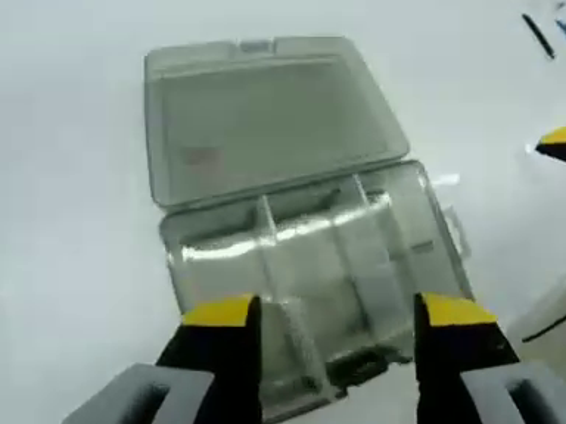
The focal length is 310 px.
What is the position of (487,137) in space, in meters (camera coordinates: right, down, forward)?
(0.214, -0.073, 0.273)

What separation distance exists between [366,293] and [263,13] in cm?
26.0

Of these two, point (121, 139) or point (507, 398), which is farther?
point (121, 139)

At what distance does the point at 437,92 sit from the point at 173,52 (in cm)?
25.1

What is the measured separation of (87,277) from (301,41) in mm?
230

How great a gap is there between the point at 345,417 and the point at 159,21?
1.143 feet

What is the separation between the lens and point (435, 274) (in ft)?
0.634

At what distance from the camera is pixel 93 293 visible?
0.561ft

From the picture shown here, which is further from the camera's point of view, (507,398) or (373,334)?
(373,334)

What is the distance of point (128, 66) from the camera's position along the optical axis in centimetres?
21.3

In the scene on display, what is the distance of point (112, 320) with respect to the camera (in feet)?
0.557

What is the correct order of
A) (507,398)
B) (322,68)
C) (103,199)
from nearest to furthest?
(507,398)
(103,199)
(322,68)

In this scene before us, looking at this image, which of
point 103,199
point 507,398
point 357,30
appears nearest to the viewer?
point 507,398

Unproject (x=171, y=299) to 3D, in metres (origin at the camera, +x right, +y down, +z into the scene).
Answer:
(-0.070, 0.056, 0.182)

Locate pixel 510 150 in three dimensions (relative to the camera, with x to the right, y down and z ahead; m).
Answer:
(0.252, -0.061, 0.277)

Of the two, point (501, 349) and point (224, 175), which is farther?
point (224, 175)

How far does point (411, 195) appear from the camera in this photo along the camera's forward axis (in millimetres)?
198

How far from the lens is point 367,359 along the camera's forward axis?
0.569ft

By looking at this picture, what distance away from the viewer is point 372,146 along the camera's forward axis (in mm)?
211

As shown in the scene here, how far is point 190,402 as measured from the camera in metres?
0.058

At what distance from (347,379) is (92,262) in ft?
0.550

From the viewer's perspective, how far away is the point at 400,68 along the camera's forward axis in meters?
0.270

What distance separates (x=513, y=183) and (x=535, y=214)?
0.048 m
